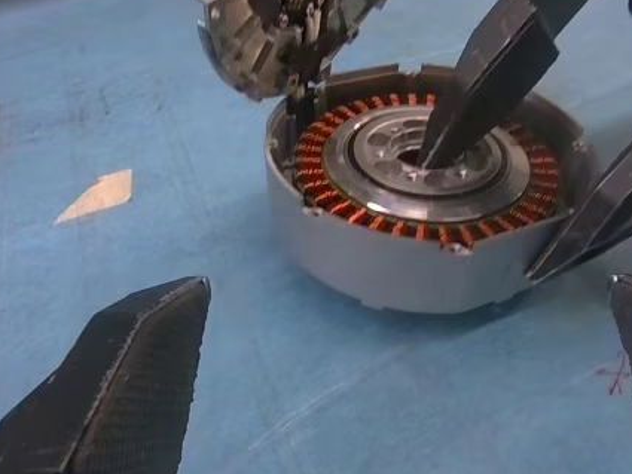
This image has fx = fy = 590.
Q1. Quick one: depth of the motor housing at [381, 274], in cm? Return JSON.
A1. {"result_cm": 14.9}

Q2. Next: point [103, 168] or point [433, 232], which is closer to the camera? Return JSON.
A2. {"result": "point [433, 232]"}

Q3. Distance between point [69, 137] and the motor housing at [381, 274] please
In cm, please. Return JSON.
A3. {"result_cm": 18.4}

